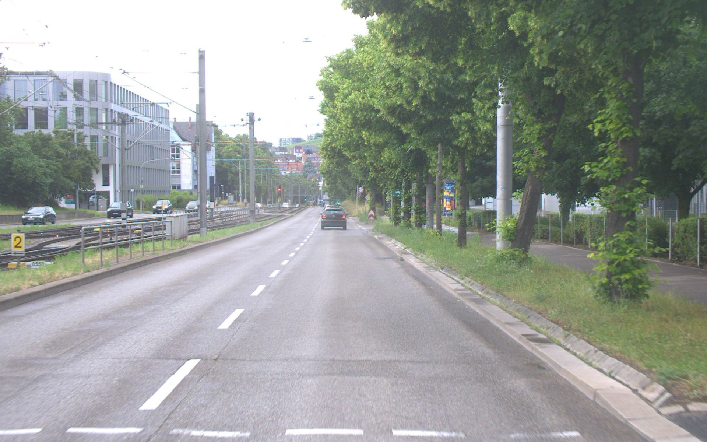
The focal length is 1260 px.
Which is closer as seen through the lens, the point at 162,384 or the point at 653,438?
the point at 653,438

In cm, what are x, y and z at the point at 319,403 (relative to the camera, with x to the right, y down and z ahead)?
(-25, 144, 982)

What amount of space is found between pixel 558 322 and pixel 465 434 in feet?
20.5

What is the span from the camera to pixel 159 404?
948 cm

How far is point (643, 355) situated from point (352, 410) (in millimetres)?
3313

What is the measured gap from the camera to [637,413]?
9.04m

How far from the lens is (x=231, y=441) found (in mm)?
8153

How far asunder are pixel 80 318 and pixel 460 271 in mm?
11393

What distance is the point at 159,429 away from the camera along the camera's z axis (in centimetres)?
842

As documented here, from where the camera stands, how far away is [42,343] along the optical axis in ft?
44.3

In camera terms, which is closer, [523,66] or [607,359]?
[607,359]

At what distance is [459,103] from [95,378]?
90.6 ft

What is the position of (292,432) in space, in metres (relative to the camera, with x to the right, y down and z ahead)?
(-0.40, 1.45, 8.56)

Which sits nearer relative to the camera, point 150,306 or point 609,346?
point 609,346

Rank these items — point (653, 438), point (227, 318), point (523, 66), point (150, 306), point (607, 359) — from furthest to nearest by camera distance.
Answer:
point (523, 66) → point (150, 306) → point (227, 318) → point (607, 359) → point (653, 438)

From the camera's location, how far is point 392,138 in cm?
6313

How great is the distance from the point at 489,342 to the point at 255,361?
2.96 m

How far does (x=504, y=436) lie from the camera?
27.8 ft

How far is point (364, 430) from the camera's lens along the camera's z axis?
8543 millimetres

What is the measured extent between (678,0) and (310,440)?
30.8 ft

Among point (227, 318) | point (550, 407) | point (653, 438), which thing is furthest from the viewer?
point (227, 318)

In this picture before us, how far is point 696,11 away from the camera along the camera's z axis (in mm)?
15350

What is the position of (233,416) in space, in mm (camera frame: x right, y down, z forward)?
(-839, 1419, 9002)
